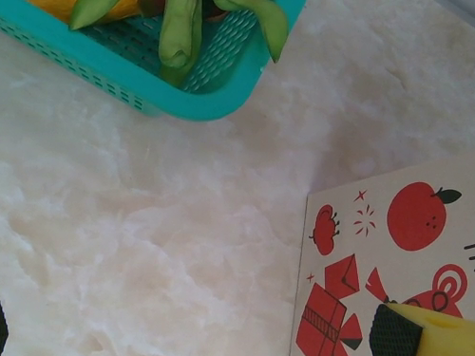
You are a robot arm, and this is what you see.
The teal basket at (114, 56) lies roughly 0.133 meters from the fingertips.
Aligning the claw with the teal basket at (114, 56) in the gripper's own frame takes 0.036 meters left and 0.048 meters up.
